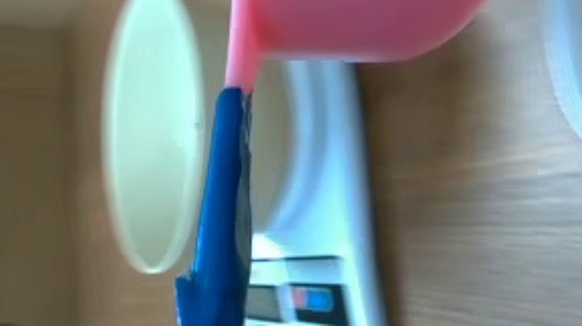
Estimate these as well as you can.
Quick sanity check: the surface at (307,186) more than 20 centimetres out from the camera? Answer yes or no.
yes

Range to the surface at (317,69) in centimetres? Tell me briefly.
35.7 centimetres from the camera.

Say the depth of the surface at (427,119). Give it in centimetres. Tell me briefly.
The surface at (427,119) sits about 32.3 centimetres away.

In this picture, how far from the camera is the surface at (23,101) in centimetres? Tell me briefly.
Approximately 107.0 centimetres.

